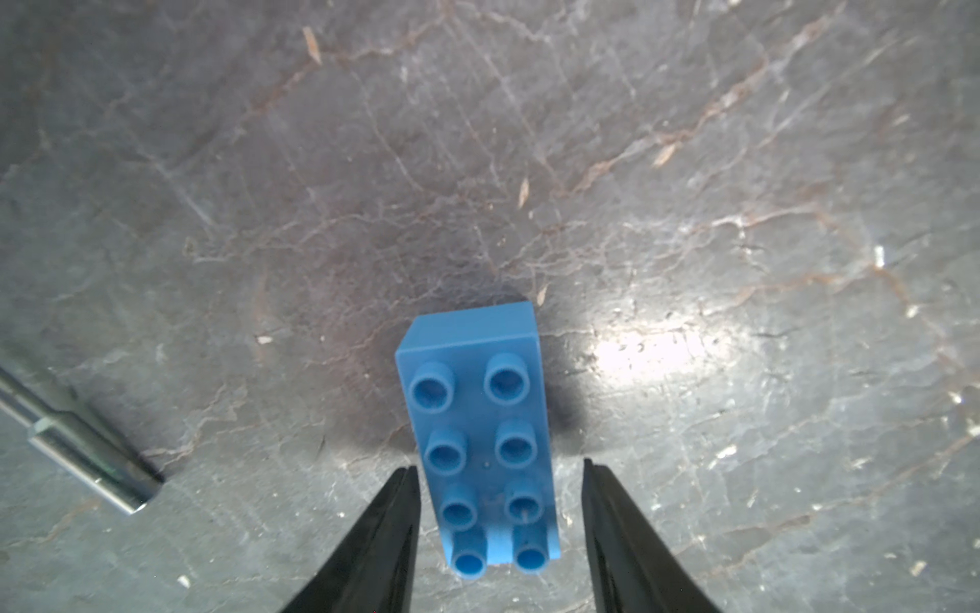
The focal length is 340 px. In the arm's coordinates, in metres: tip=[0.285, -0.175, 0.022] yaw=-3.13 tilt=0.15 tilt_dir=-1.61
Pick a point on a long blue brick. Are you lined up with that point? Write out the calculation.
Long blue brick: at (480, 441)
Where the gripper would land: (495, 493)
Offset right in the picture ≈ -0.003 m
Offset up in the picture ≈ 0.023 m
Picture right, in the arm's axes = (cos(yaw), sin(yaw)) = (cos(-3.13), sin(-3.13)) = (-1.000, -0.012)
Picture up, in the arm's axes = (-sin(yaw), cos(yaw)) = (0.012, -1.000)
Move = offset right × picture right + offset up × picture up = -0.003 × (-1.000, -0.012) + 0.023 × (0.012, -1.000) = (0.003, -0.023) m
Goal = tip + move = (0.285, -0.175) + (0.003, -0.023) = (0.288, -0.198) m
Length of the move = √(0.003² + (-0.023)²) = 0.023 m
Lined up (within 0.02 m)? 0.023 ≥ 0.02, so no
